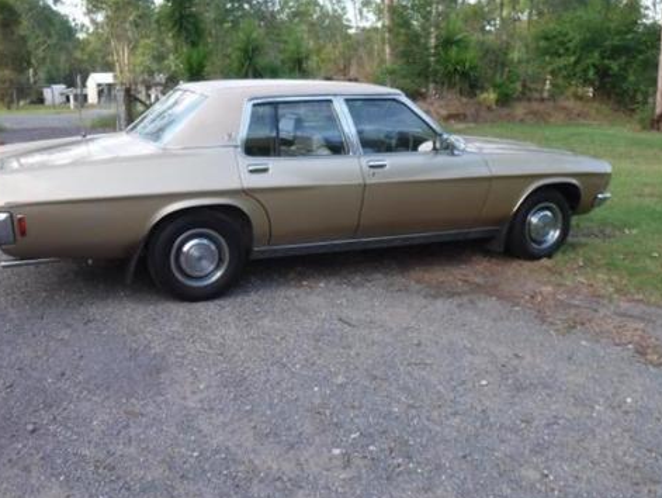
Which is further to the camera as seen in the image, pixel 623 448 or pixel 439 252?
pixel 439 252

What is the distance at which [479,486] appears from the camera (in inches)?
125

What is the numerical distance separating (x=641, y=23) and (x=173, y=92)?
24.0 metres

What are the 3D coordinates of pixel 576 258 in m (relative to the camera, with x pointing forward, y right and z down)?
(6.84, 2.20, 0.08)

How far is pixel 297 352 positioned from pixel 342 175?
5.45ft

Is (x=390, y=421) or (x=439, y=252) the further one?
(x=439, y=252)

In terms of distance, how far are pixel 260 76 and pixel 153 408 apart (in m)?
18.1

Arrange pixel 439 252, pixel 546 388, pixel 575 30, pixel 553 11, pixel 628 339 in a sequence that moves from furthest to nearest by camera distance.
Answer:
pixel 553 11, pixel 575 30, pixel 439 252, pixel 628 339, pixel 546 388

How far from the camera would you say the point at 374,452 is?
3.43 m

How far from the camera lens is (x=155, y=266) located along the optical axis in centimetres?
529

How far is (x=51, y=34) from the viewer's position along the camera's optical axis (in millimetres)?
64573

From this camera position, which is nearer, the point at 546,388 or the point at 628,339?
the point at 546,388

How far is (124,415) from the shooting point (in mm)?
3737

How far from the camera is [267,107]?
565 cm

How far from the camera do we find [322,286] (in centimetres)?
592

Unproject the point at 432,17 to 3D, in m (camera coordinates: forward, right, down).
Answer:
(23.75, 3.12, -7.12)

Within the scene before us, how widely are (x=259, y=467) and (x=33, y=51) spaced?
208ft

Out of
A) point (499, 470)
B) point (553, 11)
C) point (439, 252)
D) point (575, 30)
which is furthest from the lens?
point (553, 11)

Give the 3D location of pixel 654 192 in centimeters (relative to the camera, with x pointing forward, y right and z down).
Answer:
(1034, 437, -77)

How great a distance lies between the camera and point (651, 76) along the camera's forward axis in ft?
84.8

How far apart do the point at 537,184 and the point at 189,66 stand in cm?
1468

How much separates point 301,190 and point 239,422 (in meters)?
2.29

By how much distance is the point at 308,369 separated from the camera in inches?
171
